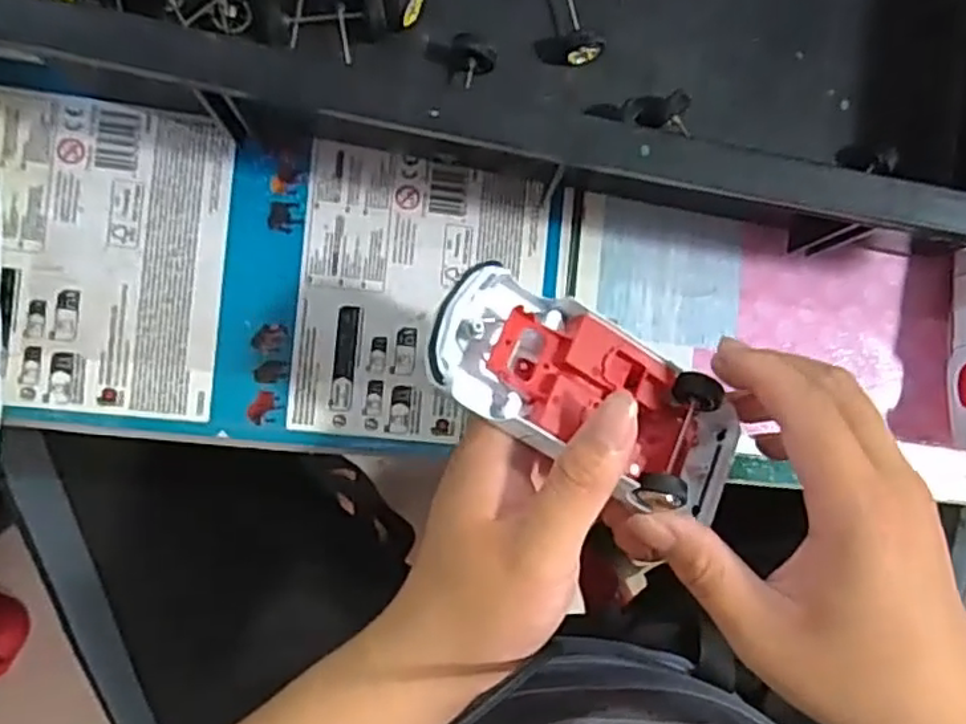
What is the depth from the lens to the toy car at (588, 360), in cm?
29.2
